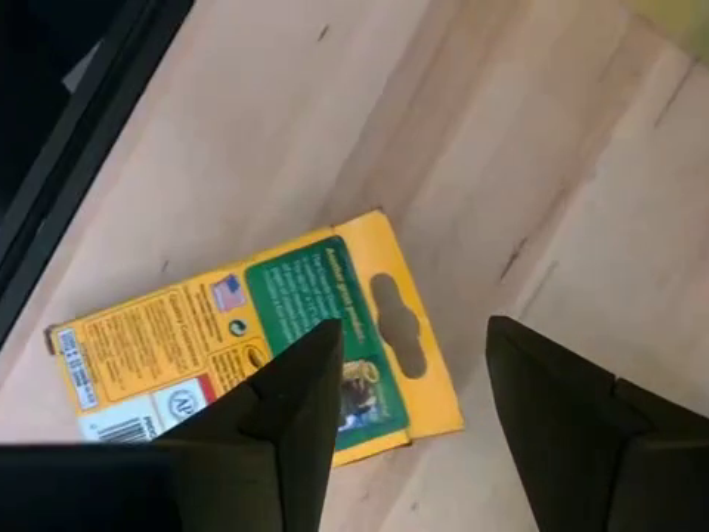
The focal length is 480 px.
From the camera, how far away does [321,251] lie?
0.484ft

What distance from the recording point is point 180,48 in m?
0.16

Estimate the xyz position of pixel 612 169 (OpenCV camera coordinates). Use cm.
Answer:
(8.3, -3.1, 15.0)

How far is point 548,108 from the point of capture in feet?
0.49

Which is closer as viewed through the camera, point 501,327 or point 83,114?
point 501,327

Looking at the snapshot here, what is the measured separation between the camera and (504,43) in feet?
0.50

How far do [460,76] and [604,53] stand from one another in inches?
1.86

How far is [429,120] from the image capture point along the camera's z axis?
0.15 metres

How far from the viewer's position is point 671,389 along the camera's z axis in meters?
0.15

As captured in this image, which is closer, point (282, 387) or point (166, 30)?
point (282, 387)

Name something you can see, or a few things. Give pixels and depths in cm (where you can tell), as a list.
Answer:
- black frame rail (43, 192): 16.6 cm
- yellow-and-green crayon box (263, 356)

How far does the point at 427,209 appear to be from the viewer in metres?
0.15

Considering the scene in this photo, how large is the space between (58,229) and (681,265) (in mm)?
205

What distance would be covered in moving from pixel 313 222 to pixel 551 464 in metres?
0.10

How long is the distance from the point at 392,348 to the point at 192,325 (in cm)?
6.1

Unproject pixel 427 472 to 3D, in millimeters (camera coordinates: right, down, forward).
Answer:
(24, 68, 158)

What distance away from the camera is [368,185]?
0.16 m
